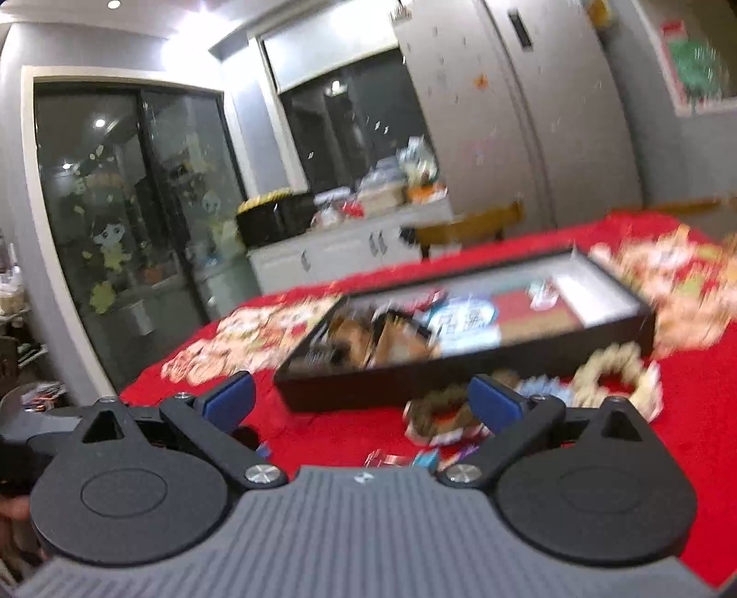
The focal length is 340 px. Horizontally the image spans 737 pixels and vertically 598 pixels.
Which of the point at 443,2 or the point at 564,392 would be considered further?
the point at 443,2

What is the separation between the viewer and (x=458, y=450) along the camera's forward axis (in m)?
0.194

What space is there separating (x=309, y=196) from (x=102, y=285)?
1.468 m

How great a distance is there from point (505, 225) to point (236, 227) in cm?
192.9

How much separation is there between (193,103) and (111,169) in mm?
936

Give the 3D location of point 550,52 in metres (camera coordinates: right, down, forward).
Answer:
(0.794, -1.025, 1.037)

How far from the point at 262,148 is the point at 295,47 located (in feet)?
2.782

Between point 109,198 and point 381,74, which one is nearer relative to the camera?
point 109,198

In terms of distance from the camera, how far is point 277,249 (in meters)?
2.155

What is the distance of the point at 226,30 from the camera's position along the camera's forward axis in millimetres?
1887

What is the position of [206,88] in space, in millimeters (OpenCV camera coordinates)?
(-1173, -1520, 2028)

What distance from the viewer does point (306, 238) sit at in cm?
207.1

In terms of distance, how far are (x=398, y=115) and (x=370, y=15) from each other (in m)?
0.811

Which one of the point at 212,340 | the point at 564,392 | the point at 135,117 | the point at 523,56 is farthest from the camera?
the point at 135,117

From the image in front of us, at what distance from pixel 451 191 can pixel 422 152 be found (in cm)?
66.8

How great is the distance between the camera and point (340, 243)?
6.613 ft

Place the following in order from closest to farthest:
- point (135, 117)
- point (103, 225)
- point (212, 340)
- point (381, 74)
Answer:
point (212, 340), point (103, 225), point (135, 117), point (381, 74)

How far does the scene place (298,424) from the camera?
28.0cm

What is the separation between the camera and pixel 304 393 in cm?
28.3

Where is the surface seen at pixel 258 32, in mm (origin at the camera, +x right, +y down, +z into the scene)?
(-823, -2012, 2004)

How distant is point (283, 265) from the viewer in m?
2.182

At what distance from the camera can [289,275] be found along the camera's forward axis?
2192 millimetres

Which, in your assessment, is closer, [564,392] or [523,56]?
[564,392]
